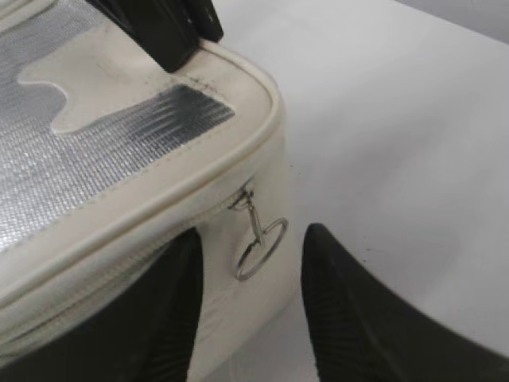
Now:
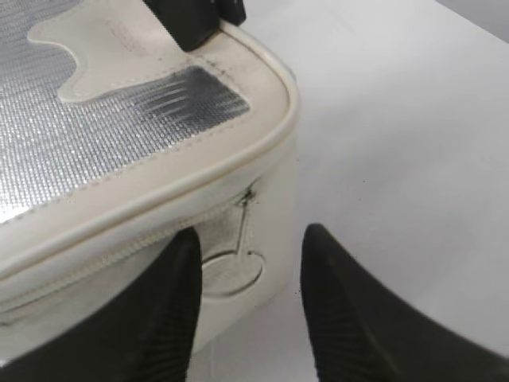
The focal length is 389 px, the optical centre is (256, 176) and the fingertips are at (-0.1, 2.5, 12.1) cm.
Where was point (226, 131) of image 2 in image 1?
[214, 137]
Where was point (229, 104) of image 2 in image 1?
[215, 113]
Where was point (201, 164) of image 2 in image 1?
[195, 168]
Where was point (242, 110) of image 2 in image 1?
[228, 116]
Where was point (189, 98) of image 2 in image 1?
[176, 113]
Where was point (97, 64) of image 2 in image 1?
[86, 96]
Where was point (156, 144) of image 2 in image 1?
[147, 158]
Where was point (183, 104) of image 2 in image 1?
[171, 119]
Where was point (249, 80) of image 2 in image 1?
[231, 89]
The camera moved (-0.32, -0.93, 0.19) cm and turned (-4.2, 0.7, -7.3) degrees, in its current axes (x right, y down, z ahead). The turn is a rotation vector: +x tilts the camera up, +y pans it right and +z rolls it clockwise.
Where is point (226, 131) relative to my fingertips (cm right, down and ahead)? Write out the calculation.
Same point in image 1: (214, 137)
Lens distortion: small
Corrected for the turn = (214, 137) rotated by (4.2, -0.7, 7.3) degrees = (216, 103)
Disparity in y = 103 − 131 = -28 px
Pixels from centre = 103 − 176 = -73 px
Depth = (focal length × move down − pixels from centre × move ahead) ÷ disparity = (389 × (-0.93) − (-73) × 0.19) ÷ (-28) = (-361.77 − (-13.87)) ÷ (-28) = -347.9 ÷ (-28) = 12.4 cm
Right of the camera = (x − centre x) × depth ÷ focal length = (226 − 256) × 12.4 ÷ 389 = -1.0 cm
Down from the camera = (y − centre y) × depth ÷ focal length = (131 − 176) × 12.4 ÷ 389 = -1.4 cm
From the fingertips = (right, down, depth) − fingertips = (-1.0, -1.4, 12.4) − (-0.1, 2.5, 12.1) = (-0.9, -3.9, 0.3) cm
Is that point where the fingertips would close? no
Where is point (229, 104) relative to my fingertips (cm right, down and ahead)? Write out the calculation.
Same point in image 1: (215, 113)
Lens distortion: small
Corrected for the turn = (215, 113) rotated by (4.2, -0.7, 7.3) degrees = (220, 78)
Disparity in y = 78 − 104 = -26 px
Pixels from centre = 78 − 176 = -98 px
Depth = (focal length × move down − pixels from centre × move ahead) ÷ disparity = (389 × (-0.93) − (-98) × 0.19) ÷ (-26) = (-361.77 − (-18.62)) ÷ (-26) = -343.15 ÷ (-26) = 13.2 cm
Right of the camera = (x − centre x) × depth ÷ focal length = (229 − 256) × 13.2 ÷ 389 = -0.9 cm
Down from the camera = (y − centre y) × depth ÷ focal length = (104 − 176) × 13.2 ÷ 389 = -2.4 cm
From the fingertips = (right, down, depth) − fingertips = (-0.9, -2.4, 13.2) − (-0.1, 2.5, 12.1) = (-0.8, -4.9, 1.1) cm
Is that point where the fingertips would close? no
